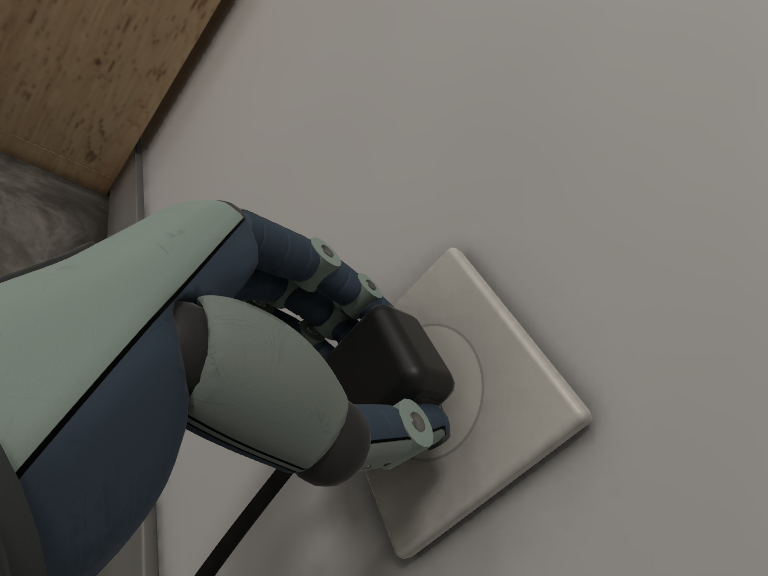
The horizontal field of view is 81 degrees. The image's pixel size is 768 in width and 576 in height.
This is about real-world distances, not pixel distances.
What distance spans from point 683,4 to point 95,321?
7.92 inches

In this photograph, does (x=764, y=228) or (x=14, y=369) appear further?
(x=764, y=228)

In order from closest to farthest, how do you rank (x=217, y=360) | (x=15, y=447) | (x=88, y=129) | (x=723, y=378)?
1. (x=15, y=447)
2. (x=217, y=360)
3. (x=723, y=378)
4. (x=88, y=129)

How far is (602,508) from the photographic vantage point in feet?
0.42

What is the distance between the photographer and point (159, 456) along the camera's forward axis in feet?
0.21

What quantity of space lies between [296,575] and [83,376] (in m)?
0.18

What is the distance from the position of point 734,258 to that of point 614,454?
0.06 m

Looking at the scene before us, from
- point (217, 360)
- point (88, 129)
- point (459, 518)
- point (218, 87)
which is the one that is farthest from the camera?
point (88, 129)

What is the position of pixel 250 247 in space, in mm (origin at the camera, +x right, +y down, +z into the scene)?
(-31, -10, 106)

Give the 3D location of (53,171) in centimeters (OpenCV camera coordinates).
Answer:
(-43.7, -15.4, 59.6)

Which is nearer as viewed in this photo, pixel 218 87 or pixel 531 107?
pixel 531 107

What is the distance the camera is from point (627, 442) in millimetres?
128

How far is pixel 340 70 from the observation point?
1.026 feet

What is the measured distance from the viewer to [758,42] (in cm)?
13.7

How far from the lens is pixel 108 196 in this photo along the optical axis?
0.64 metres

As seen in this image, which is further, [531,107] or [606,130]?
[531,107]

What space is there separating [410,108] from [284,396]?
20.4 cm

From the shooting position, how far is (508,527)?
0.14m

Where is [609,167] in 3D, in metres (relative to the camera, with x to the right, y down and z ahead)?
(0.078, -0.042, 0.157)

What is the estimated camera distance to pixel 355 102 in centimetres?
28.6

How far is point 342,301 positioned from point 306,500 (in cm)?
10.7

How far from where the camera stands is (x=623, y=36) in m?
0.17
